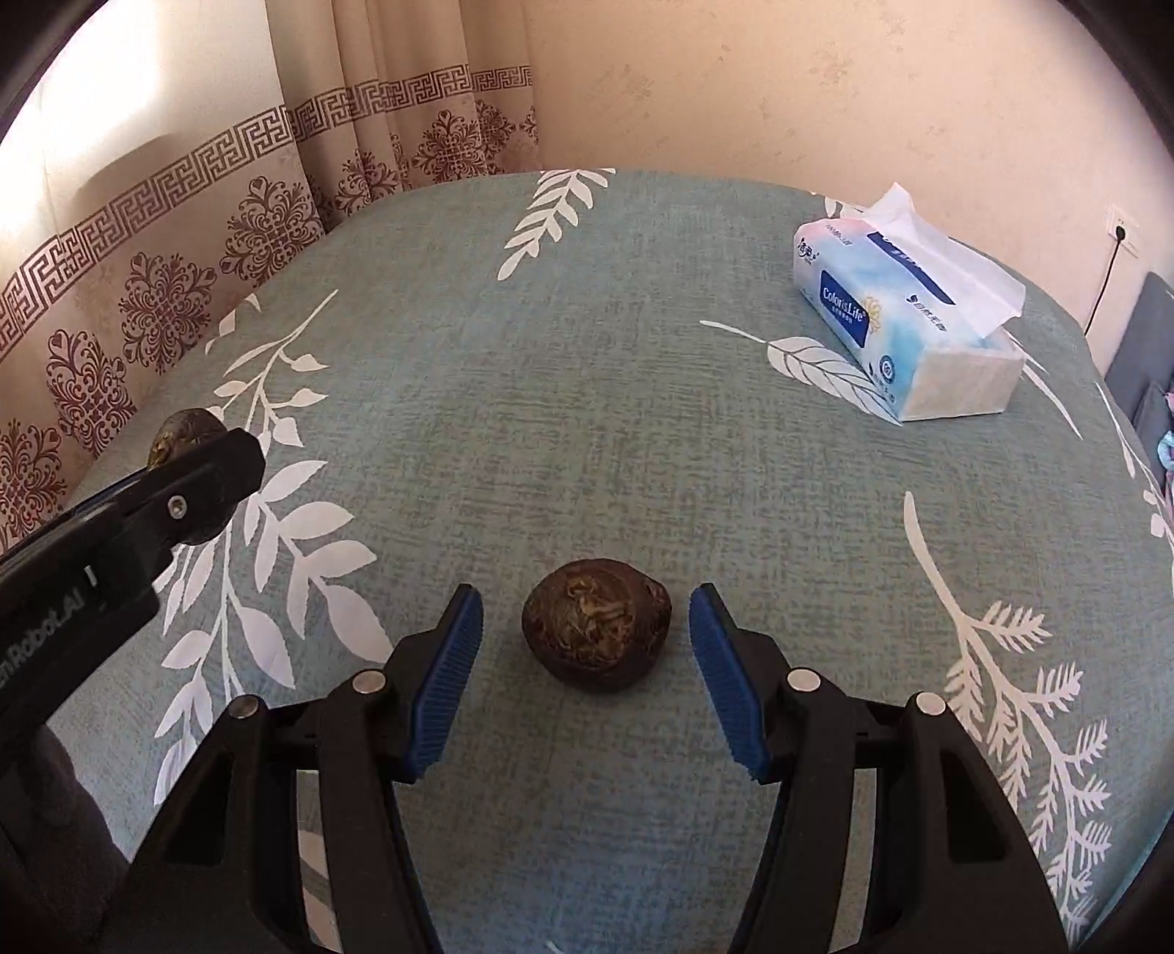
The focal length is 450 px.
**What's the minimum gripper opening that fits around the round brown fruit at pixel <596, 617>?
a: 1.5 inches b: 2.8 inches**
a

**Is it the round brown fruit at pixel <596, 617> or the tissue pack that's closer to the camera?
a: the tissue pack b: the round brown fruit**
b

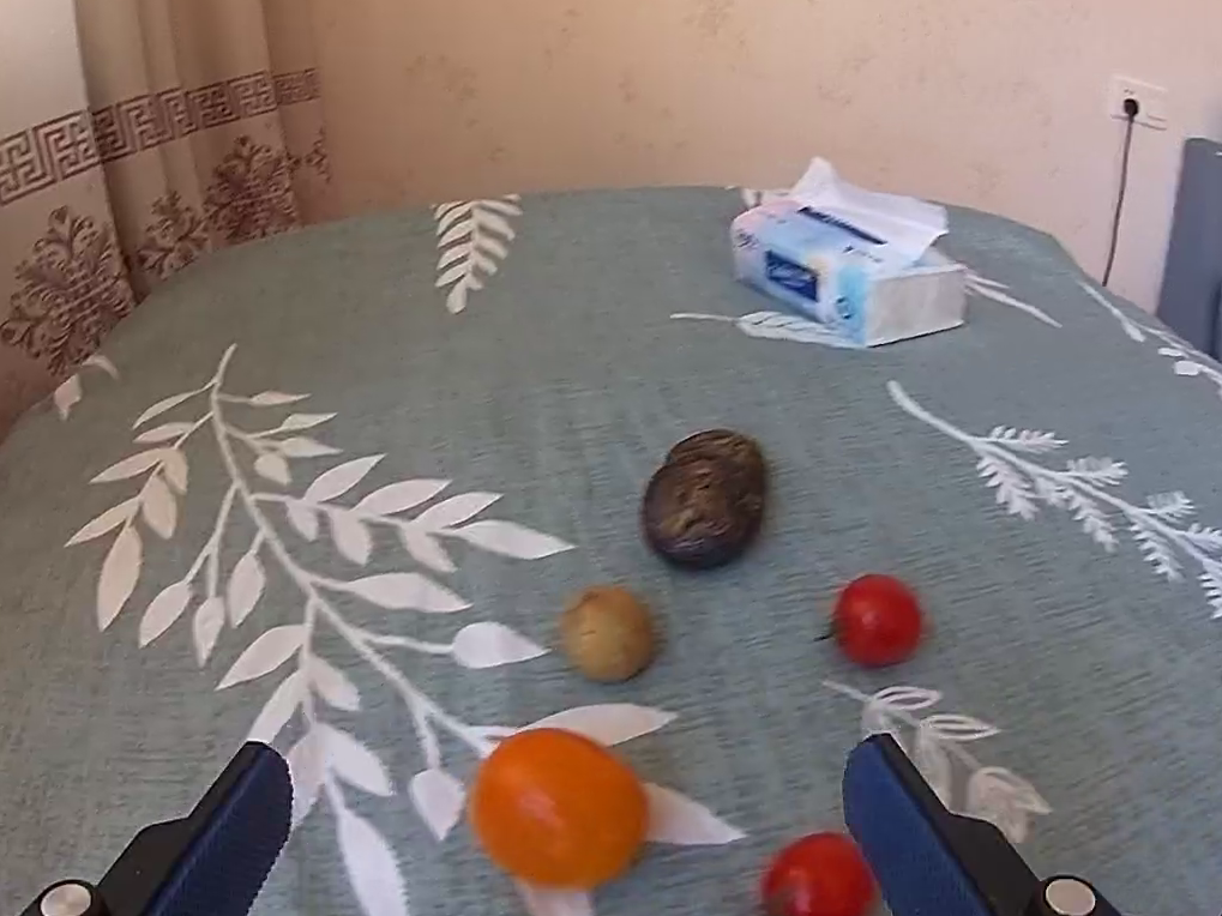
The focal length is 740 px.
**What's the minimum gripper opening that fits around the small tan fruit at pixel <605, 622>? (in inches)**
1.0 inches

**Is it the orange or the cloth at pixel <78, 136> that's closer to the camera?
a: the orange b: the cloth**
a

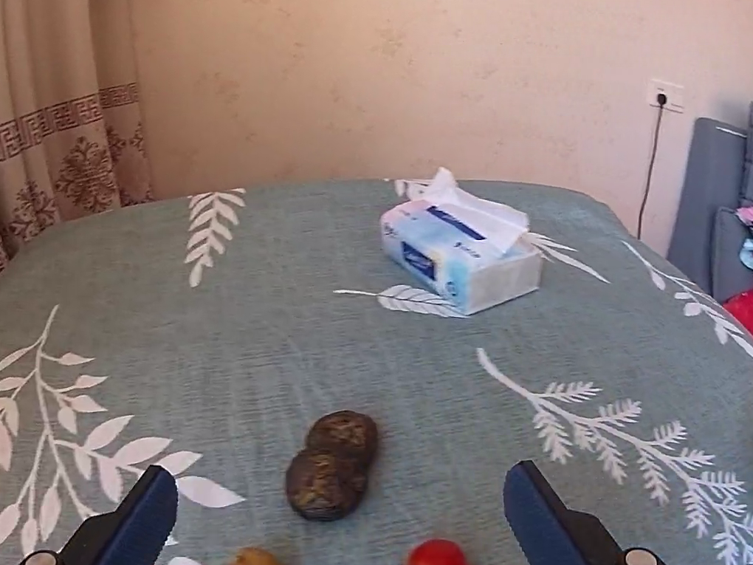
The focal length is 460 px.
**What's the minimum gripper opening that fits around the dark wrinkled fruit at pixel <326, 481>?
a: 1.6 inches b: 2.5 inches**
a

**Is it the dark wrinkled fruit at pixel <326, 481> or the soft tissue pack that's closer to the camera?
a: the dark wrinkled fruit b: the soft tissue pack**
a

